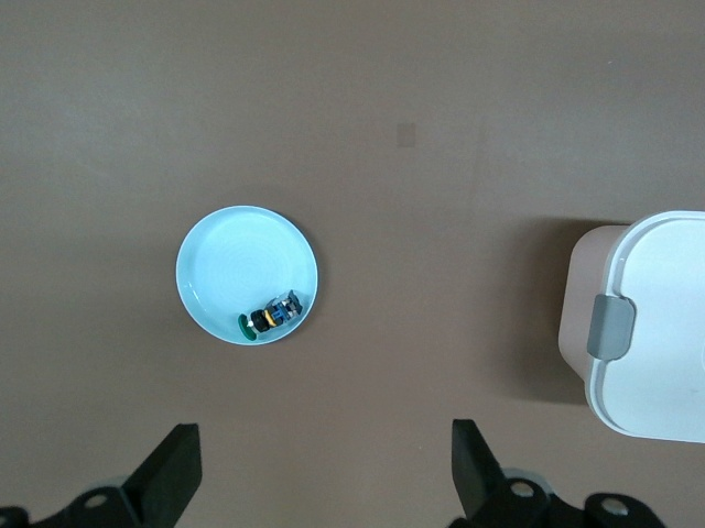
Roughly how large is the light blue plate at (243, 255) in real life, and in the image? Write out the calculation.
Physical span ≈ 18.5 cm
Opposite edges: (176, 275), (316, 275)
Apparent span = 316 - 176 = 140 px
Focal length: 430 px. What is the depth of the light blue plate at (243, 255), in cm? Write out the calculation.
Depth = focal length · physical span / apparent span = 430 · 18.5 / 140 = 56.8 cm
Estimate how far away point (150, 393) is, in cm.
60.6
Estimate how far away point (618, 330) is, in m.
0.414
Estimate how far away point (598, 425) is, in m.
0.602
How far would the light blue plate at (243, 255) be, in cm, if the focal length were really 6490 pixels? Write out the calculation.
Depth = focal length · physical span / apparent span = 6490 · 18.5 / 140 = 857.6 cm
